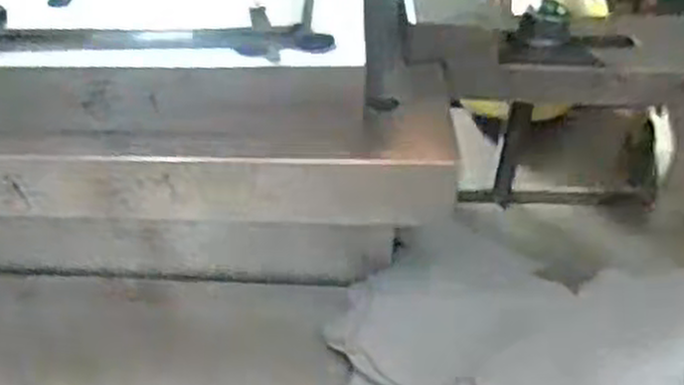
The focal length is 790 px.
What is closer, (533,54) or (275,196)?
(275,196)

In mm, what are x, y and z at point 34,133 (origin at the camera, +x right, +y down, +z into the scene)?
(-197, -38, 485)

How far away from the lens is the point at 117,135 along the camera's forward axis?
485 mm

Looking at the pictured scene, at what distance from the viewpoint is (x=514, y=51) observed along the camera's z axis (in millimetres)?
620

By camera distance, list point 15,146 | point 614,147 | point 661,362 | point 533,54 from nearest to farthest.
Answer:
point 661,362 → point 15,146 → point 533,54 → point 614,147

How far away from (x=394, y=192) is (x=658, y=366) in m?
0.175

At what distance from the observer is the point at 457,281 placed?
555 mm

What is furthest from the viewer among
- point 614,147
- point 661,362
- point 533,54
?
point 614,147

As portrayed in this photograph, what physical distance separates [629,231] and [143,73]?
1.395 feet

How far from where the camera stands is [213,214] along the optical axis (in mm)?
507

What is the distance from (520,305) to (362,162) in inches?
5.25

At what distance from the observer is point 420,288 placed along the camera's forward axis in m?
0.564

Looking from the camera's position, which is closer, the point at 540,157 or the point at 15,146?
the point at 15,146

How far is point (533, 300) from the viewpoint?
20.14 inches

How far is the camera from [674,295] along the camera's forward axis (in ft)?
1.534

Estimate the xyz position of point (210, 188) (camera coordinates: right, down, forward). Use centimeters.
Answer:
(-8.5, -0.2, 50.2)

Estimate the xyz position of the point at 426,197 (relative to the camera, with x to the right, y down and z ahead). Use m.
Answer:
(0.050, 0.004, 0.507)

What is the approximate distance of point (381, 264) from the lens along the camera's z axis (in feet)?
1.934

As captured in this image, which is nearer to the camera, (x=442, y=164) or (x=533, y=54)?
(x=442, y=164)

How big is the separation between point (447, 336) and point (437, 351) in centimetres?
1.3

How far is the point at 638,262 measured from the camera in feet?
2.101

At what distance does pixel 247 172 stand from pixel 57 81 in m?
0.131

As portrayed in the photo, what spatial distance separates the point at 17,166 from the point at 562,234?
43.4cm
